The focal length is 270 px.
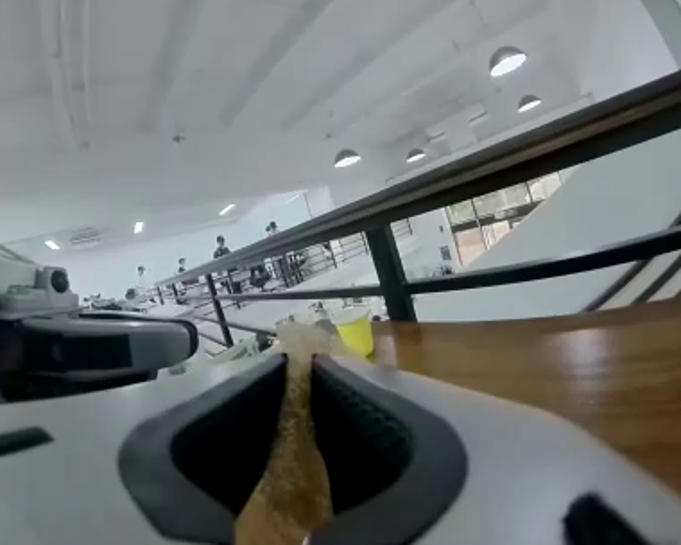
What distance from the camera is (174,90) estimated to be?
9.242 feet

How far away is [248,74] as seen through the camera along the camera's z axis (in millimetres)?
3154

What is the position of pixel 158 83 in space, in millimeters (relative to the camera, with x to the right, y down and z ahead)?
(-2414, -2487, 2546)

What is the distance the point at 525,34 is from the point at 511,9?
1.940 feet

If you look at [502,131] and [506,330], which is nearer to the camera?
[506,330]

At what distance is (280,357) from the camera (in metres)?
0.108

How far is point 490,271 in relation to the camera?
519 mm

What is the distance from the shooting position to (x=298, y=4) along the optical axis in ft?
7.247

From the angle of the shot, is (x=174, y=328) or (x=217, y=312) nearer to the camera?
(x=174, y=328)

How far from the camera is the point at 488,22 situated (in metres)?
2.873

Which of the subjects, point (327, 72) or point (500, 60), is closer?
point (500, 60)

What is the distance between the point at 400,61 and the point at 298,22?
198.8cm

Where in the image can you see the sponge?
(278, 481)

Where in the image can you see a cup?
(350, 336)

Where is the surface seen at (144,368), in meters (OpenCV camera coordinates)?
(-0.105, 0.057, 0.125)

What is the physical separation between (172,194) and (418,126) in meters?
5.406

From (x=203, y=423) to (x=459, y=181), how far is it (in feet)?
1.723

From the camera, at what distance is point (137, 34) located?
66.03 inches

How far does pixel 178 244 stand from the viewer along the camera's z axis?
489.8cm
